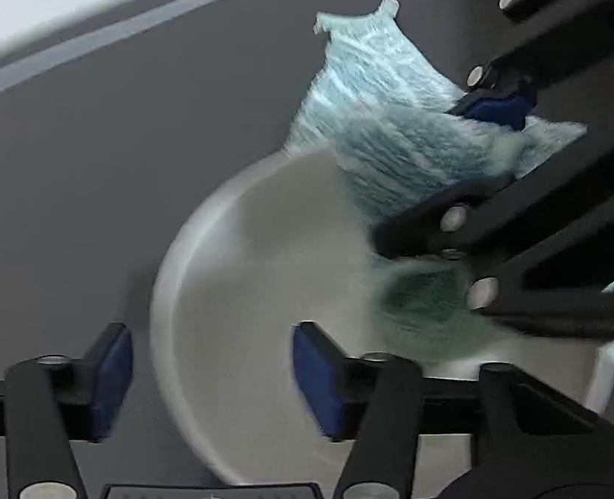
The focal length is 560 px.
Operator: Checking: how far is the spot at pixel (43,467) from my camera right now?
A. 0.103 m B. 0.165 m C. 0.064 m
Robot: C
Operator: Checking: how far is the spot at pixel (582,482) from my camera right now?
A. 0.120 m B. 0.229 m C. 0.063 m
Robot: C
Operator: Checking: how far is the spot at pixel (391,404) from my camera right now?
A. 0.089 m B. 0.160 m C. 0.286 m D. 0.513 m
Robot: A
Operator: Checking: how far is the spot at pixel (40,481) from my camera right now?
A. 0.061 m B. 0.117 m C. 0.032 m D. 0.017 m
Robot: A
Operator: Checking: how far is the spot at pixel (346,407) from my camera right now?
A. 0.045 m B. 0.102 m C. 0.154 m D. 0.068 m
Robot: B
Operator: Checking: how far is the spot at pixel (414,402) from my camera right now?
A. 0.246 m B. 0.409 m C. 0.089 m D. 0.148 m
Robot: C
